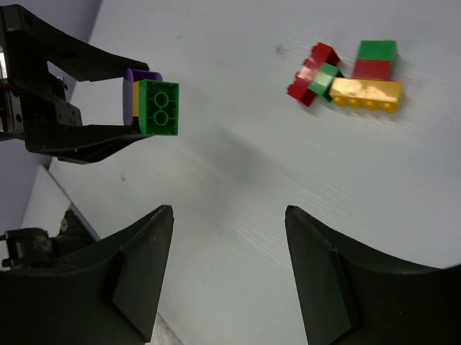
### Which horizontal direction in the image must a gripper holding the red lego located at x=373, y=70 go to deliver it to the green brick located at x=159, y=96, left or right?
left

### If this shot were displayed mirrored, like a selfie preview, is the green brick located at x=159, y=96 on the left or right of the red lego located at x=373, y=70?
right

